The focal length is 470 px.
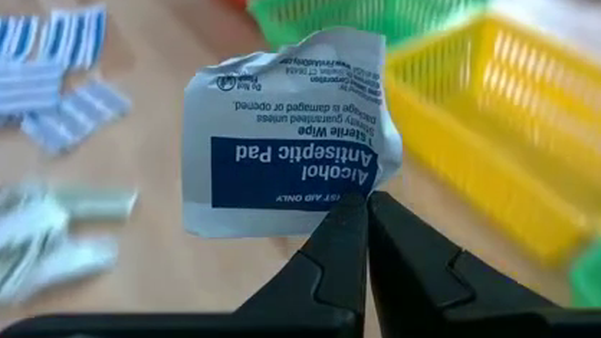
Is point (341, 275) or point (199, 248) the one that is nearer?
point (341, 275)

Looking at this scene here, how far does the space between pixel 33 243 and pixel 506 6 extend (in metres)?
0.416

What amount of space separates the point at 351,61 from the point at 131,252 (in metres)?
0.216

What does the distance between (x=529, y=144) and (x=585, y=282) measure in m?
0.142

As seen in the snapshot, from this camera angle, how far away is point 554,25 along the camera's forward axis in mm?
392

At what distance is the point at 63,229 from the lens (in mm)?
272

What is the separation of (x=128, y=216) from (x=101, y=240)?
0.020 meters

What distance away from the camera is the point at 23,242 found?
0.259 meters

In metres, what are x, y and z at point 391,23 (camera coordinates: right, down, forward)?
(0.082, -0.130, 0.405)

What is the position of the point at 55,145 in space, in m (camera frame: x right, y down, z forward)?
(-0.165, -0.016, 0.327)

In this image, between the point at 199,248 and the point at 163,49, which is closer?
the point at 199,248

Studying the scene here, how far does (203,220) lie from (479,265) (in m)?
0.060

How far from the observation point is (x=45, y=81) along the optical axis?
368mm

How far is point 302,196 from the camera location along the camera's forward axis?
10.6 centimetres

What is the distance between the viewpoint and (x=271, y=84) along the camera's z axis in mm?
96

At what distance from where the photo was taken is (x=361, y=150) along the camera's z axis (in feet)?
0.334

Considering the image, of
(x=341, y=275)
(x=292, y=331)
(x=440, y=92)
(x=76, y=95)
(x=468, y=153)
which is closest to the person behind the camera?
(x=292, y=331)

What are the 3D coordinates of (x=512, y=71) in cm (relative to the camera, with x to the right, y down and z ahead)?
(14.7, -6.8, 31.1)

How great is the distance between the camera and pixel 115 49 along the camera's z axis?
401 mm

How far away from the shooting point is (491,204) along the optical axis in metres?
0.255

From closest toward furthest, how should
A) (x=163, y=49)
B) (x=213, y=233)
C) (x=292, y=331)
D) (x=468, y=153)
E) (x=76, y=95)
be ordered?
(x=292, y=331) < (x=213, y=233) < (x=468, y=153) < (x=76, y=95) < (x=163, y=49)

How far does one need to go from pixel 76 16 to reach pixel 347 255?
1.449 ft
